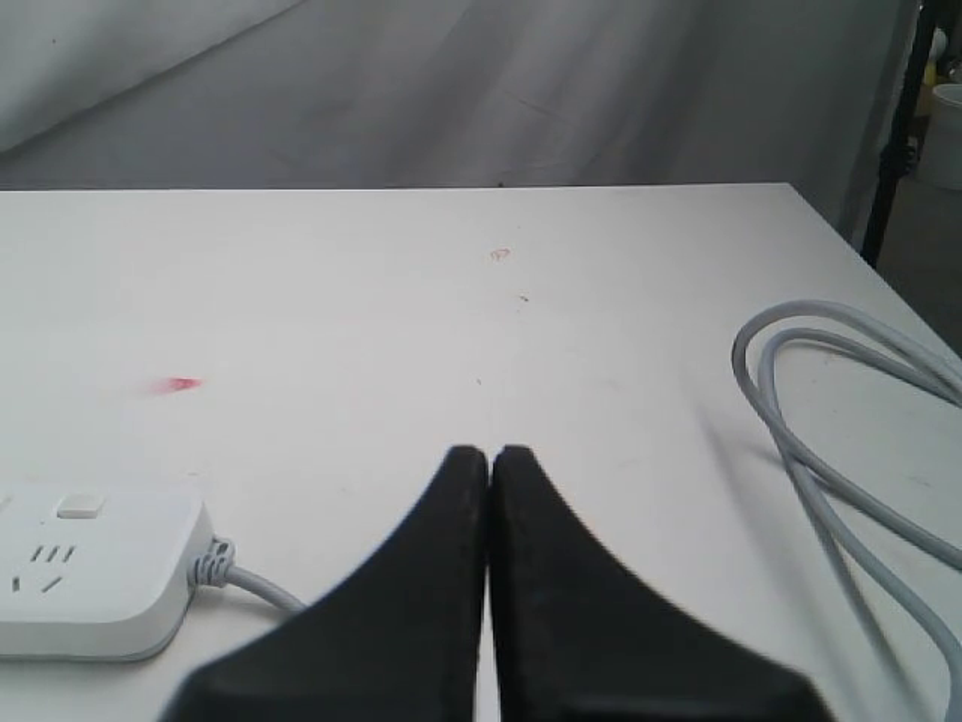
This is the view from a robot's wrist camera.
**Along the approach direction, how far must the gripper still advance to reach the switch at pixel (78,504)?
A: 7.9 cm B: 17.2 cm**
B: 17.2 cm

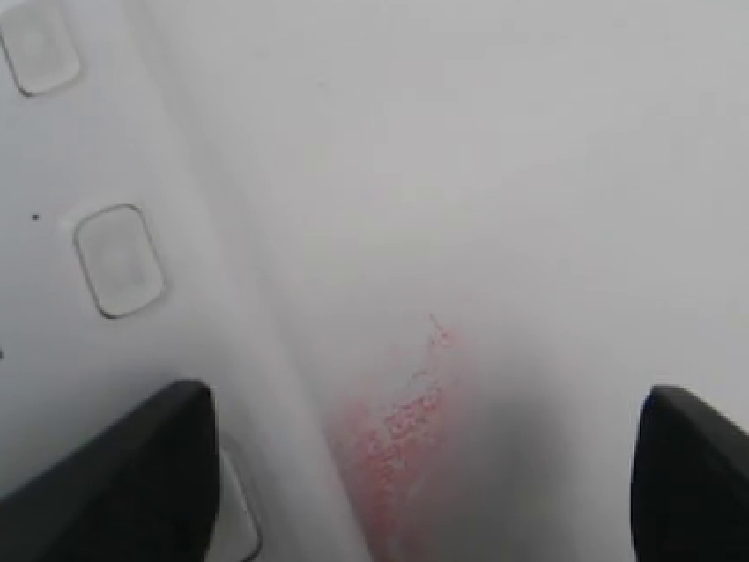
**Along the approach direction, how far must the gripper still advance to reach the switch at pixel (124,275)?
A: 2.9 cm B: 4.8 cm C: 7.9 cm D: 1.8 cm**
A: 2.9 cm

